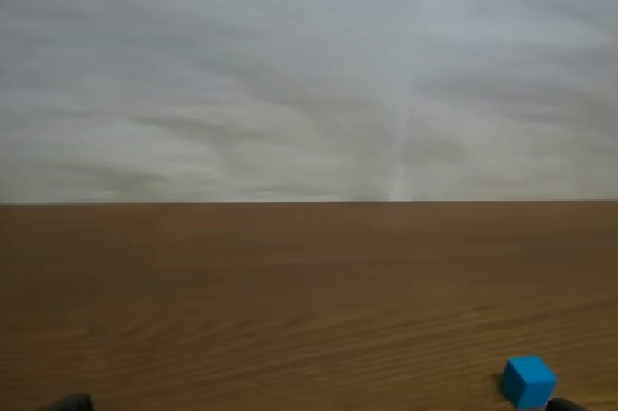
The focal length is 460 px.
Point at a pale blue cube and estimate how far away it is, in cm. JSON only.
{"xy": [529, 379], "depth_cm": 33.3}
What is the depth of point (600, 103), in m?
0.659
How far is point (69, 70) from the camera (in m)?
0.518
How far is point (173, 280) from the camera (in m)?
0.456
